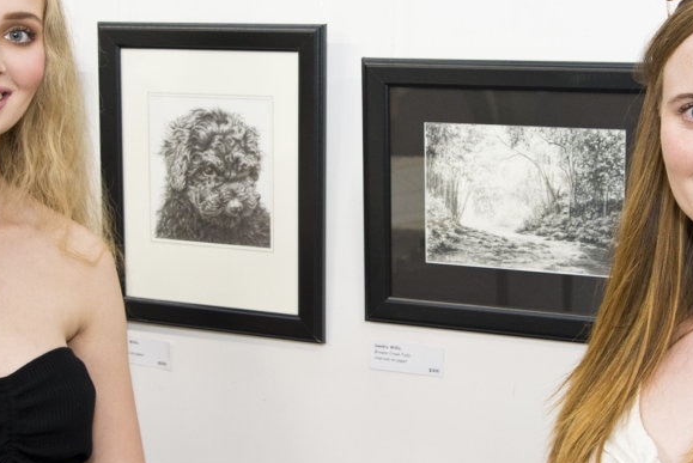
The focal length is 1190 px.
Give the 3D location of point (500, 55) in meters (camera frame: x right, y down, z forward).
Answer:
(0.31, -0.35, 2.41)

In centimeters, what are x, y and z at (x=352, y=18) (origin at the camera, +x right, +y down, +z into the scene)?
(1, -45, 254)

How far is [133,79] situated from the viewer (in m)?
2.77

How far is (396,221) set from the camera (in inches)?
99.7

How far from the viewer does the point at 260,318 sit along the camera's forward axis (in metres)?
2.69

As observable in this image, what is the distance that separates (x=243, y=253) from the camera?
2.70 m

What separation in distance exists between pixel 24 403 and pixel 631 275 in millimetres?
980

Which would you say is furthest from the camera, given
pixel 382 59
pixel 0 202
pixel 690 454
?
pixel 382 59

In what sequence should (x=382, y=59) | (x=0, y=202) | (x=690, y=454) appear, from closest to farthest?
(x=690, y=454) → (x=0, y=202) → (x=382, y=59)

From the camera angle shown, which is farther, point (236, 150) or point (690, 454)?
point (236, 150)

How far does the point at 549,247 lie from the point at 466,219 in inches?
7.1

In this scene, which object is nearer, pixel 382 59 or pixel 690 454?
pixel 690 454

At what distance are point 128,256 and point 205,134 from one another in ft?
1.27

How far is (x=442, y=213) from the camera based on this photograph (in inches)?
97.8

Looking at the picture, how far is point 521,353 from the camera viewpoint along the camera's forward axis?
2469 mm

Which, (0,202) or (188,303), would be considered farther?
(188,303)

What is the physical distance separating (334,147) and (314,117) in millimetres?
90

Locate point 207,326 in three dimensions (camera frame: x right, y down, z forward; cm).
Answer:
(-32, 22, 277)

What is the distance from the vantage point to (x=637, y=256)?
71.0 inches

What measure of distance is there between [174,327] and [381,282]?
1.90 ft

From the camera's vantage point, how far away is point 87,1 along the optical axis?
2.84 meters

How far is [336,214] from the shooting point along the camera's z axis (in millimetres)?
2625

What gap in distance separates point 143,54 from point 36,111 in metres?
0.58
